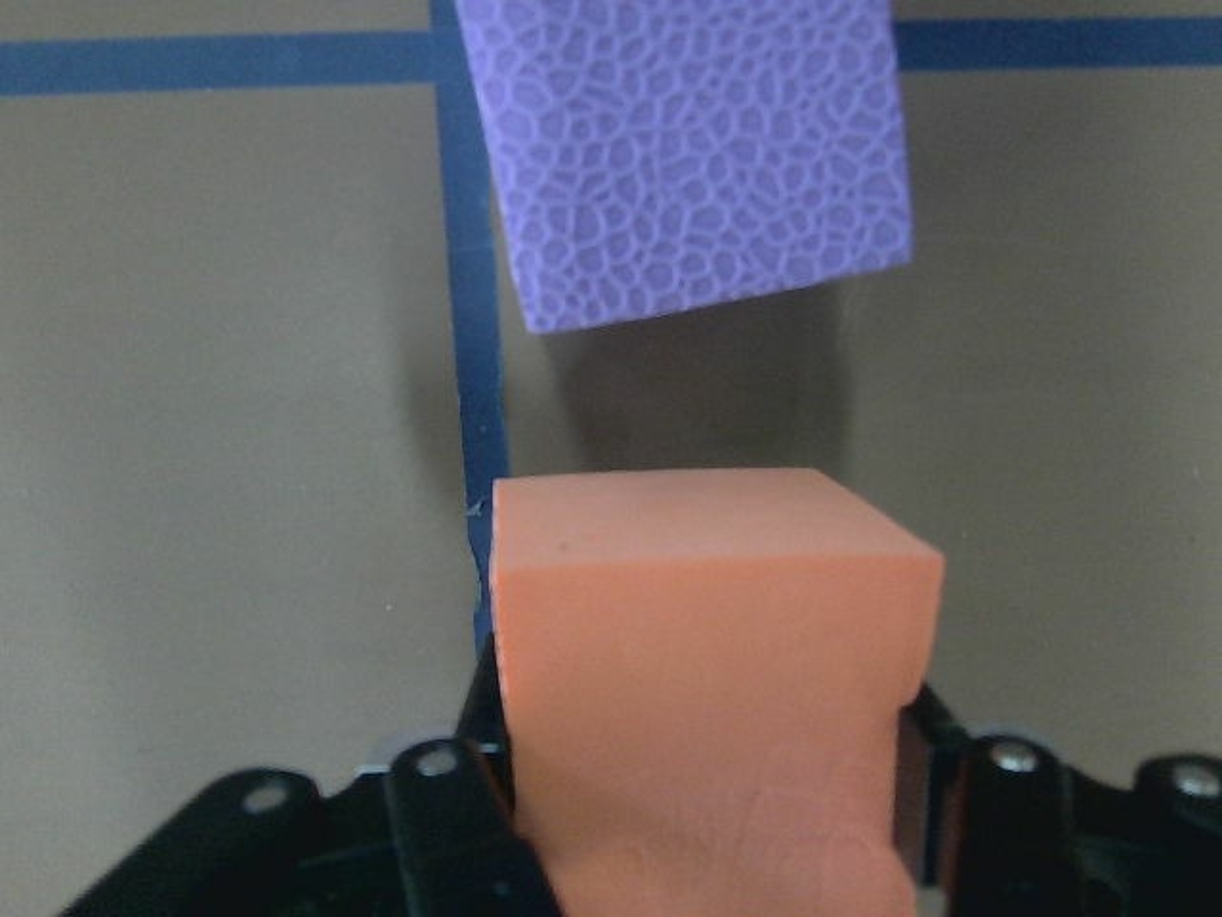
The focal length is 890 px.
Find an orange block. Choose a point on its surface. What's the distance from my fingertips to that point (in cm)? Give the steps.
Where the fingertips would meet: pixel (690, 672), depth ≈ 15.9 cm
Orange block: pixel (715, 635), depth ≈ 12.2 cm
Forward = object depth - fingertip depth = 12.2 - 15.9 = -3.7 cm
Right of the fingertips ≈ 0.1 cm
Down from the fingertips ≈ -1.4 cm
Distance = √(forward² + right² + down²) = √((-3.7)² + 0.1² + (-1.4)²) = 4.0 cm
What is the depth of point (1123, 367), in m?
0.207
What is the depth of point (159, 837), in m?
0.096
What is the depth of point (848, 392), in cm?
20.4
